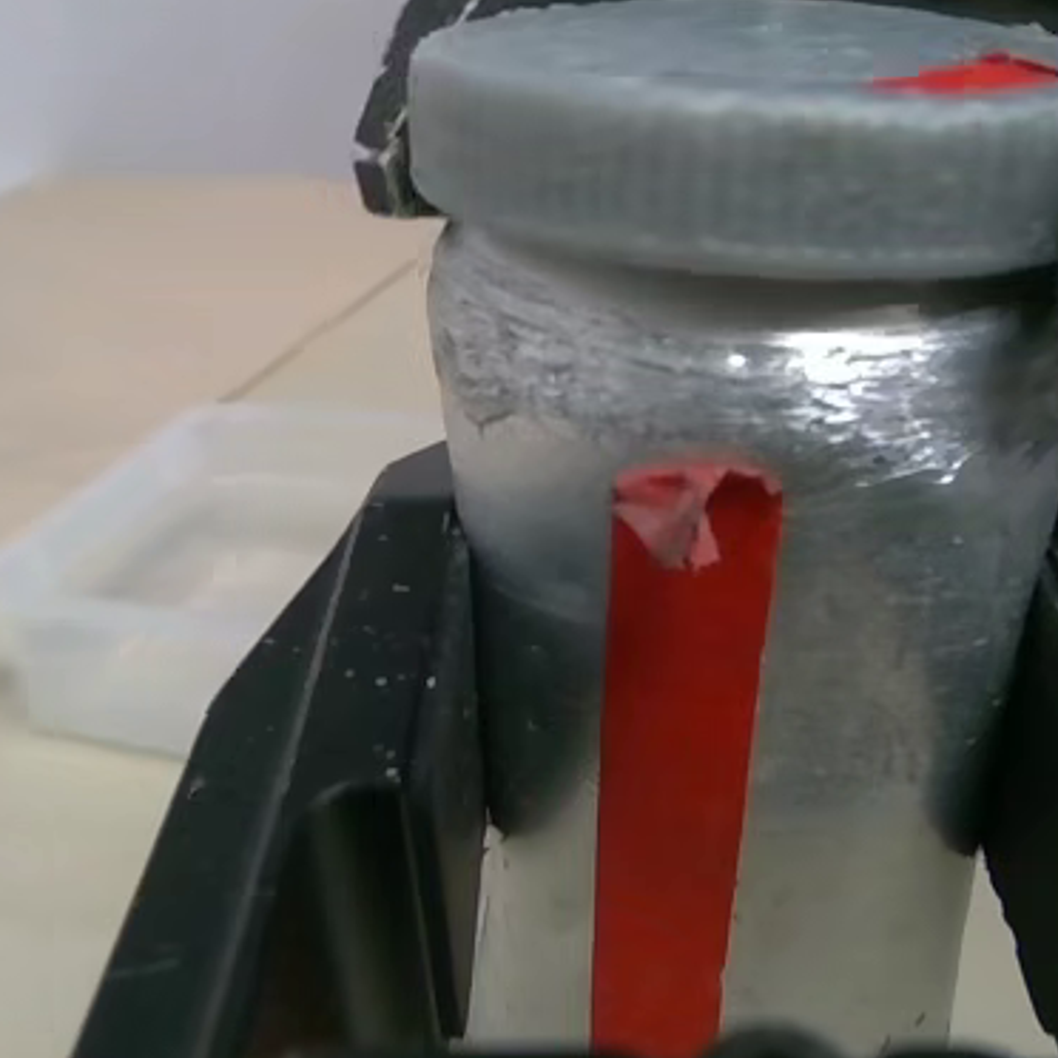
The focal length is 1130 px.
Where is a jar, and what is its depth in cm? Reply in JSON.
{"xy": [769, 510], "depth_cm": 6.1}
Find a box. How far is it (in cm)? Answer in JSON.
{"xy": [203, 595], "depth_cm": 28.8}
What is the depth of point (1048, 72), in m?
0.06
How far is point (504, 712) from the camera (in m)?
0.08
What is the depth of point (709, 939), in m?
0.07
